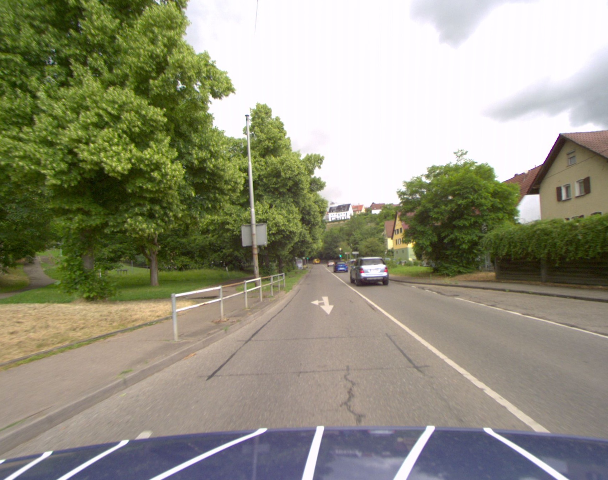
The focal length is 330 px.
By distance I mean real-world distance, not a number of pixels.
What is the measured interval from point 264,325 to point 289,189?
58.8ft

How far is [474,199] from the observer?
16275mm

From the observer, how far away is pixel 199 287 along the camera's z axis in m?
25.9

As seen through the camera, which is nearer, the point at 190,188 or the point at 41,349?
the point at 41,349

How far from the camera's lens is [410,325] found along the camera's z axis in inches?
309

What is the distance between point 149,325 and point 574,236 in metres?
14.1

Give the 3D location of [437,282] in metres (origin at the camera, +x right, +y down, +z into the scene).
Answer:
(7.14, 2.29, 16.87)

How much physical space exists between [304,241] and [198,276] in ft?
47.4

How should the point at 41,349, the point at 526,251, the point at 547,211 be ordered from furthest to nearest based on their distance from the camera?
the point at 547,211 → the point at 526,251 → the point at 41,349

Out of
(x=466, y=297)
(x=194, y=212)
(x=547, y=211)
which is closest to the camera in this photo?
(x=194, y=212)

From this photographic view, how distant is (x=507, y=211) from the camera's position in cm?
1773

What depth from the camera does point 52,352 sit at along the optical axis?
612 cm

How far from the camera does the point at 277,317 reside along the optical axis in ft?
32.5

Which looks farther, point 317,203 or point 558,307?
point 317,203

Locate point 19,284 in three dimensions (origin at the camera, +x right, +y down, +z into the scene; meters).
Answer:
(-30.47, 4.92, 36.52)

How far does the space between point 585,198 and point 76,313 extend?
30017 mm

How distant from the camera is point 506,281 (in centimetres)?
1516

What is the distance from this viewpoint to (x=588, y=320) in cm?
714

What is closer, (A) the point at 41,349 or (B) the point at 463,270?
(A) the point at 41,349

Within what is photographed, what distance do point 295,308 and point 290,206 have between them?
15.4 metres

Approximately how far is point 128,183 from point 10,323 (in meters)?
4.62

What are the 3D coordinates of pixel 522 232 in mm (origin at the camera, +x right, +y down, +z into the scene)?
(9685, -315, 13938)

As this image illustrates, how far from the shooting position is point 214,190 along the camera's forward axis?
11.2m
